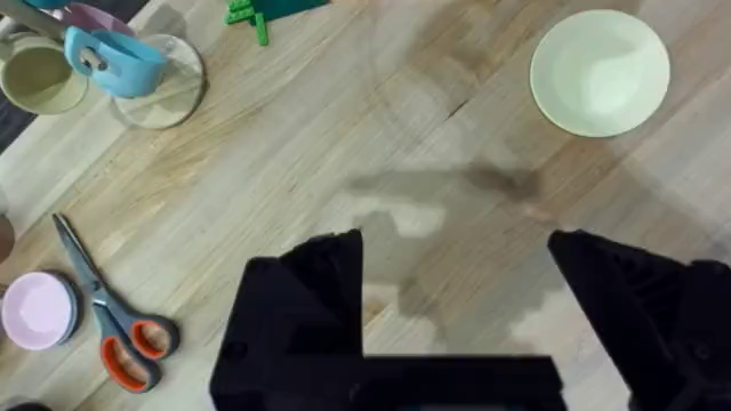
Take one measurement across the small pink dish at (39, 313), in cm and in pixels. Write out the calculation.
Physical size ≈ 7.9 cm
Opposite edges: (38, 272), (38, 349)
Size in pixels = 349 - 272 = 77 px
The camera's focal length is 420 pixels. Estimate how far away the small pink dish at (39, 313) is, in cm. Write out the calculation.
Depth = focal length * physical size / size in pixels = 420 * 7.9 / 77 = 43.1 cm
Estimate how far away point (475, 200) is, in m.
0.385
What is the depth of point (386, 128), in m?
0.401
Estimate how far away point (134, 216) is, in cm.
43.5
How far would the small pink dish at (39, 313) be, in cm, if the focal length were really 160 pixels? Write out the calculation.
Depth = focal length * physical size / size in pixels = 160 * 7.9 / 77 = 16.4 cm
